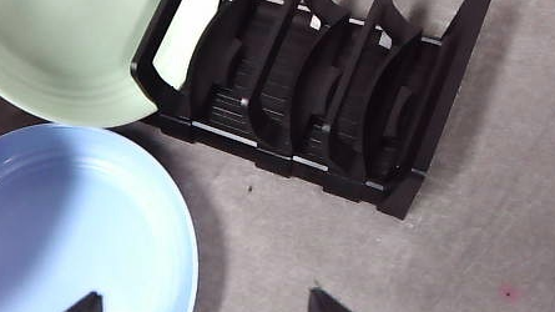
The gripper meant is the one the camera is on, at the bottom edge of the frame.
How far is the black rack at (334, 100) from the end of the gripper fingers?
20 cm.

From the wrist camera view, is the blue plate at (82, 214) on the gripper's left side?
Yes.

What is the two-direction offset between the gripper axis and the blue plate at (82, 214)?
Left 8 cm, down 9 cm.

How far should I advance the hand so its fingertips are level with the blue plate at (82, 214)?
23 cm.

